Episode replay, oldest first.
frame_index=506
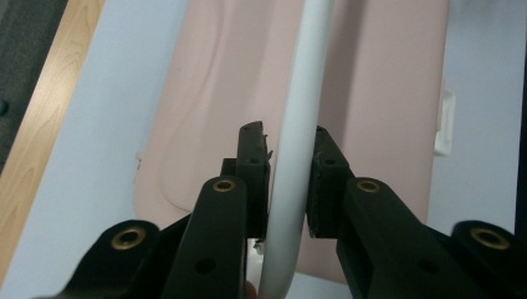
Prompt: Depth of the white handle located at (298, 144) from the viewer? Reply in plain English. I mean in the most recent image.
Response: About 8.7 cm.

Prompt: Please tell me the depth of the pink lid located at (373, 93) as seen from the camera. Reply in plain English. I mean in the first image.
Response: It's 14.0 cm away.

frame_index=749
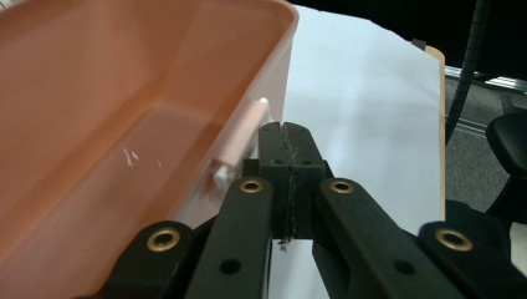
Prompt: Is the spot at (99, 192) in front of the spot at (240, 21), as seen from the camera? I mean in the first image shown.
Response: No.

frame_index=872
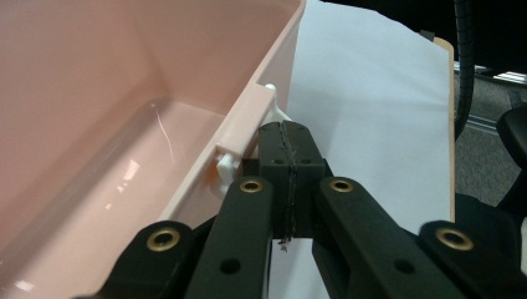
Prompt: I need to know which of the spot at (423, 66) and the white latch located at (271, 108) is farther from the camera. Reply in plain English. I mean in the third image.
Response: The farther one is the spot at (423, 66).

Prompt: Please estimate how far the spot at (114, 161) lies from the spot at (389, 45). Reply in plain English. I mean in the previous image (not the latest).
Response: 36.3 cm or so.

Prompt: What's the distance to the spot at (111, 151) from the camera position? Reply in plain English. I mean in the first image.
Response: 31.6 cm.

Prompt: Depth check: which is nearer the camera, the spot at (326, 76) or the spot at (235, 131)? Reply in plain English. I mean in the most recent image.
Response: Going with the spot at (235, 131).

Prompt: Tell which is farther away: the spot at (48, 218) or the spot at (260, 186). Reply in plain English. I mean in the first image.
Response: The spot at (48, 218) is the farther one.

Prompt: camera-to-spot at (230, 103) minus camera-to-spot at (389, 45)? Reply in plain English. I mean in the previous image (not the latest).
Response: Depth difference is -12.0 cm.

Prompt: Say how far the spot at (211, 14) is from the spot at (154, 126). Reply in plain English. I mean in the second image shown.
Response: I get 11.7 cm.

